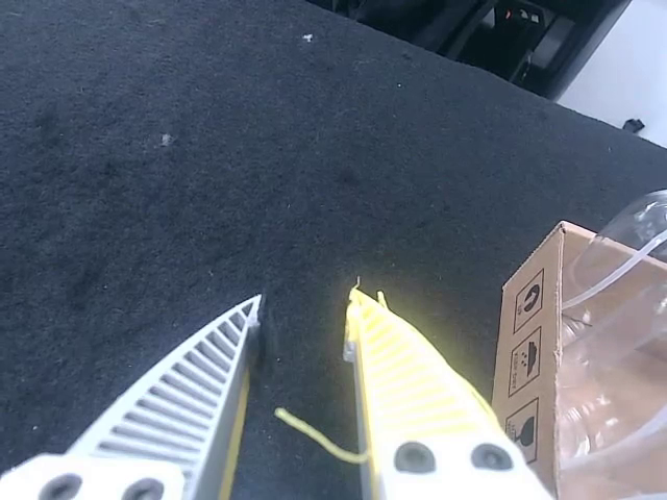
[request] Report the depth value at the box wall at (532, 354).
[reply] 7.5 in
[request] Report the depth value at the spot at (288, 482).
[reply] 6.6 in
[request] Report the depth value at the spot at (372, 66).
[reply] 14.2 in
